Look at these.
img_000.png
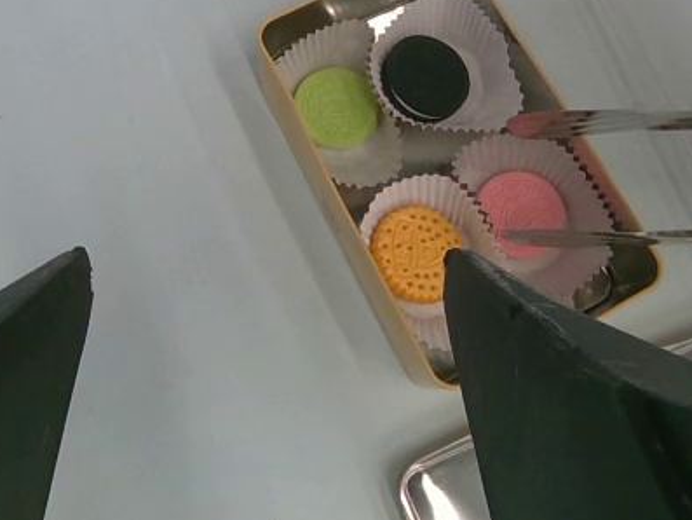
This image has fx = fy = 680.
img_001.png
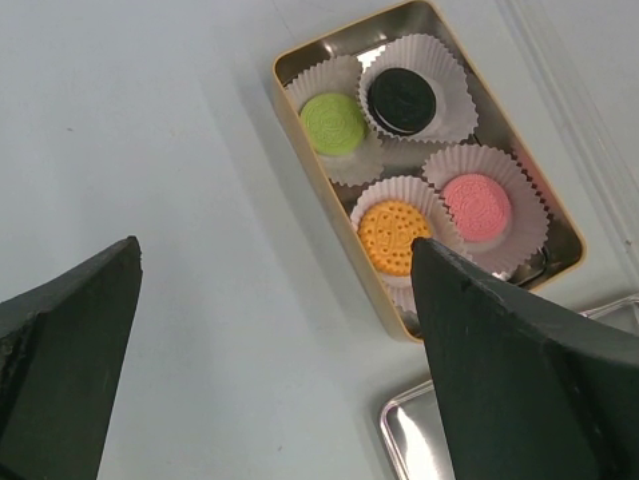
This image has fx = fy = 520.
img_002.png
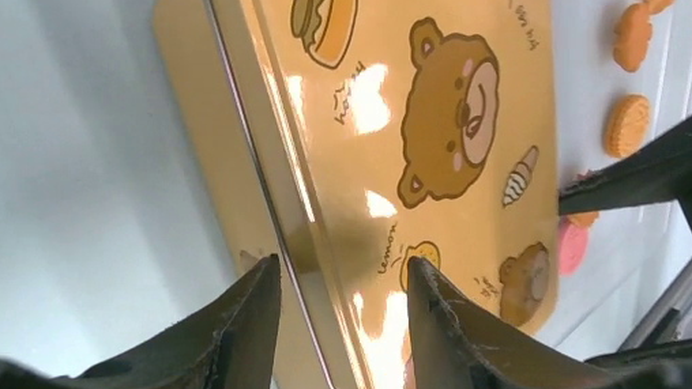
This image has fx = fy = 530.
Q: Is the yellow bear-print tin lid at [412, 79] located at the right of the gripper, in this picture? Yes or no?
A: Yes
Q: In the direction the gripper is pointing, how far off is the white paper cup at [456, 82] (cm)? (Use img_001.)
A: 18.5
